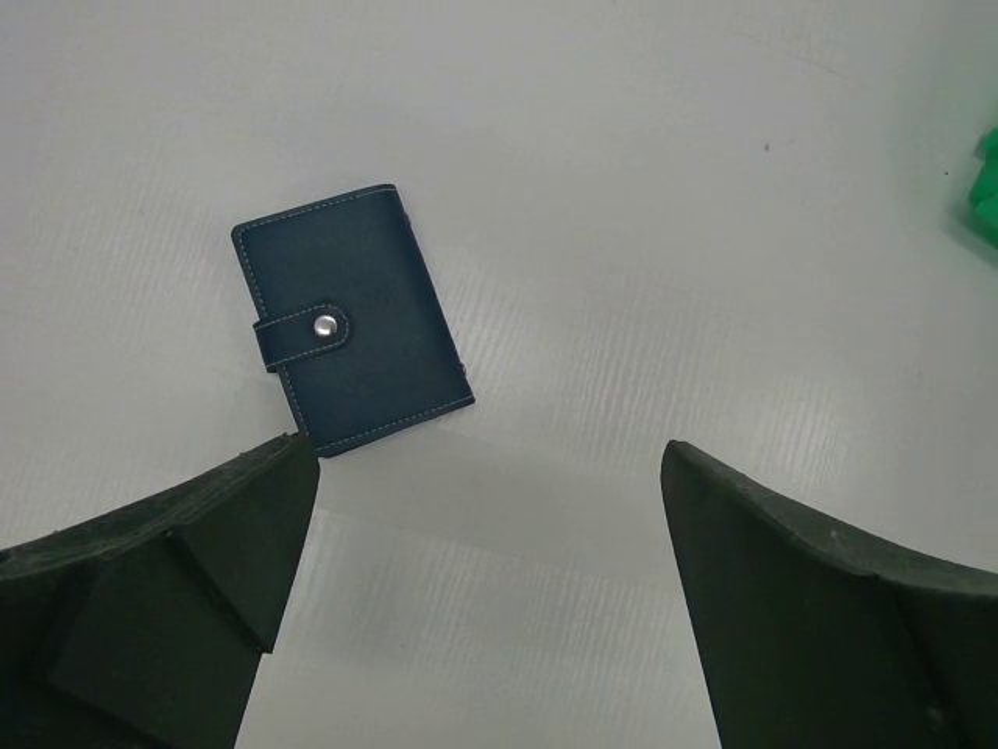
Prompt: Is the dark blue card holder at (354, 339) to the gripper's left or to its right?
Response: left

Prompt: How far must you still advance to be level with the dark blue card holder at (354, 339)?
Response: 95 mm

